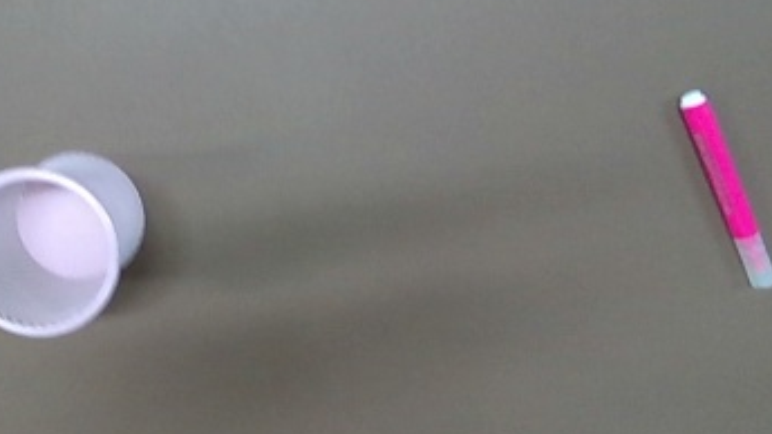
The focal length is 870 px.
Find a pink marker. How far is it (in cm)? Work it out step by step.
Pixel: (726, 186)
Endpoints: (689, 90), (768, 288)
Span in pixels = √((768 - 689)² + (288 - 90)²) = 213 px
True span ≈ 13.8 cm
Depth = focal length × true span / span in pixels = 870 × 13.8 / 213 = 56.4 cm
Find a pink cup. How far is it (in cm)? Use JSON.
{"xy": [43, 249], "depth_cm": 54.2}
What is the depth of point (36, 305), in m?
0.49
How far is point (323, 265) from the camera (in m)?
0.55
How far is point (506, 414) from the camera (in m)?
0.56
